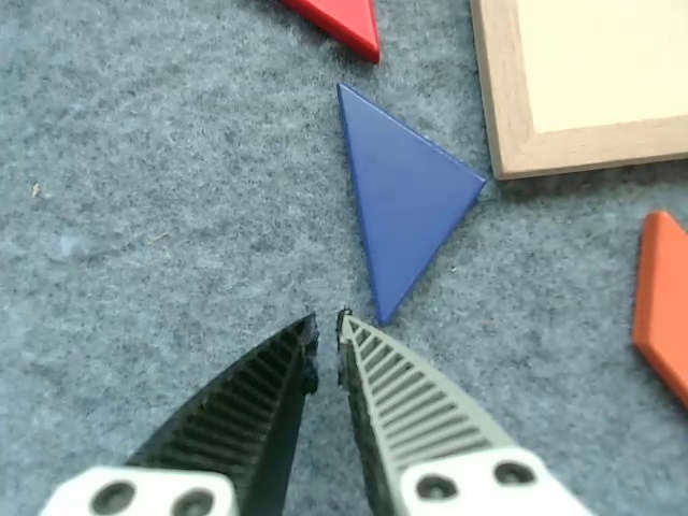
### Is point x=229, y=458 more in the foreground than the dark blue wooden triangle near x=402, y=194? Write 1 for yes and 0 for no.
1

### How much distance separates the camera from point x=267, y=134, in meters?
Around 0.138 m.

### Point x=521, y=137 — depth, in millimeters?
Depth: 126 mm.

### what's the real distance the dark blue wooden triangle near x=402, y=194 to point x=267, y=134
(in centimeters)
That's roughly 4.3 cm.

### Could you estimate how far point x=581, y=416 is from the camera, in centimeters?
Around 12.9 cm.

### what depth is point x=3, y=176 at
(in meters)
The camera is 0.140 m from point x=3, y=176.

